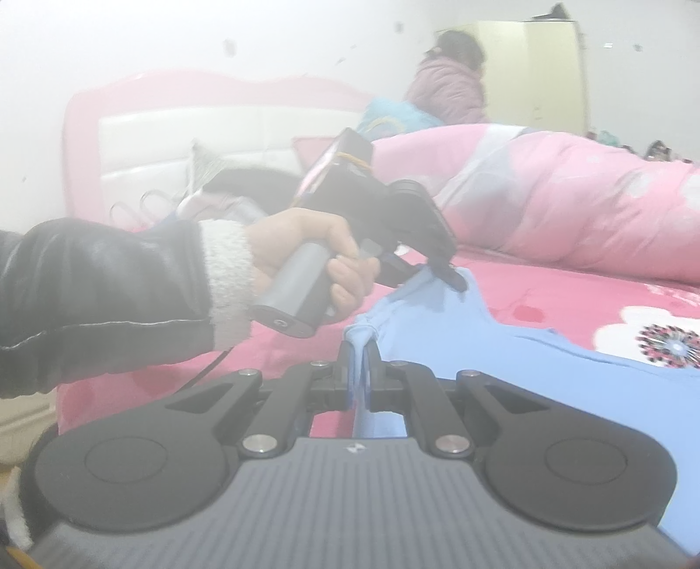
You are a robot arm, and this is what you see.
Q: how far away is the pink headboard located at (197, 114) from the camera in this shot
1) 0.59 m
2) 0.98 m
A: 2
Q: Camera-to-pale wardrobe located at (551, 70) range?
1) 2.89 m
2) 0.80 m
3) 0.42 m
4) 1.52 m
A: 4
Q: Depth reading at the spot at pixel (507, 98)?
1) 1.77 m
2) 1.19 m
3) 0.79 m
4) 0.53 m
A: 1
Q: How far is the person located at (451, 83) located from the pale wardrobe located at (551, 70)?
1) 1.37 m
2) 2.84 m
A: 1
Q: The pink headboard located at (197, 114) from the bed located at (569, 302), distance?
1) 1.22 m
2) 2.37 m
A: 1
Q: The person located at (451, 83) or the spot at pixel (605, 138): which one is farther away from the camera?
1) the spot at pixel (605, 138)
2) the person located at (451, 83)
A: 1
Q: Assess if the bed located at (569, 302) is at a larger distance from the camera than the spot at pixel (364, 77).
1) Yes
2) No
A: 2
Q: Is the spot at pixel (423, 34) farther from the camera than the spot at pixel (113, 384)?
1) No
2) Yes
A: 2
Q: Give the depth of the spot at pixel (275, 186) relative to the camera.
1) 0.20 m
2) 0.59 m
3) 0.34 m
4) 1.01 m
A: 2
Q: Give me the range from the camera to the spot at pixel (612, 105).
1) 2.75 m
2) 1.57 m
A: 2
